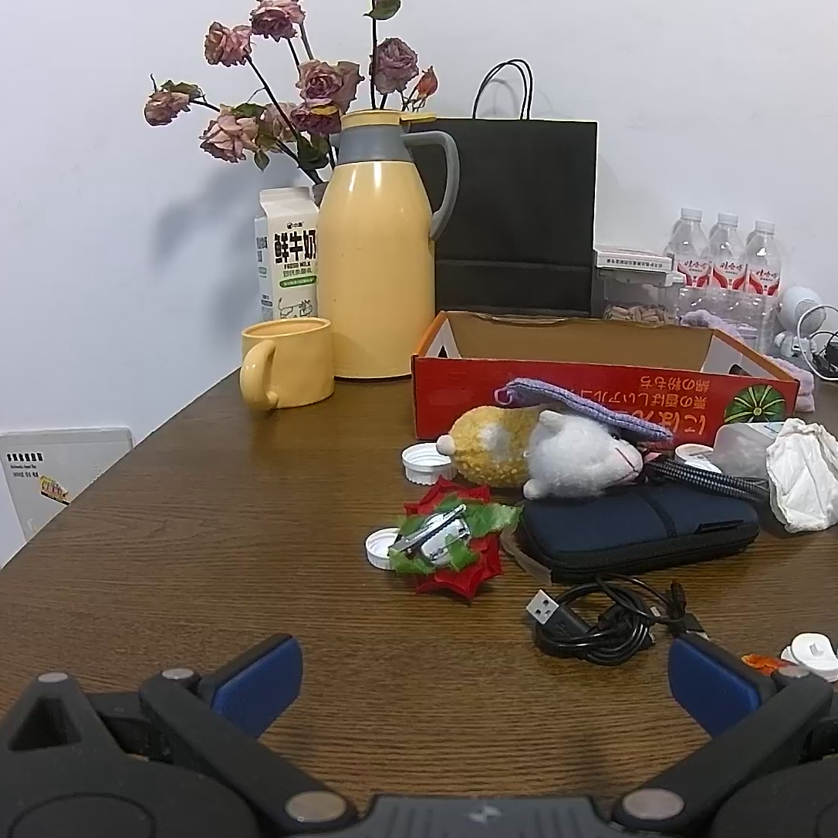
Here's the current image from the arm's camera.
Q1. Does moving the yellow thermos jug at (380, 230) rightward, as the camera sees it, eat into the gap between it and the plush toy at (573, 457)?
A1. yes

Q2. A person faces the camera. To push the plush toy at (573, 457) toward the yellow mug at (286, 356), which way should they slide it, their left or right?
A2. right

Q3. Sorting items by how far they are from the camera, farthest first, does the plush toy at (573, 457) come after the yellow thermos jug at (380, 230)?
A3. yes

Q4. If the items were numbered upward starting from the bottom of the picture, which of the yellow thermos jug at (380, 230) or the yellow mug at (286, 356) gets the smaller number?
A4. the yellow mug

